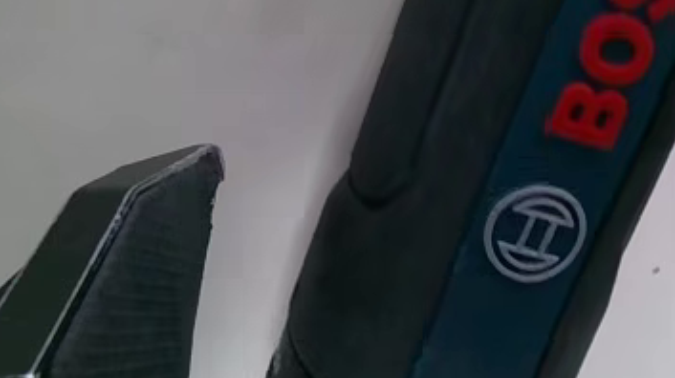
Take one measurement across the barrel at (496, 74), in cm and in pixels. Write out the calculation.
Physical span ≈ 3.5 cm
Edge pixels: (397, 28), (665, 154)
Apparent span = √((665 − 397)² + (154 − 28)²) = 296 px
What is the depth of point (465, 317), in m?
0.086
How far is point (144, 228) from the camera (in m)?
0.077
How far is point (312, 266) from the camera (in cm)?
9.8
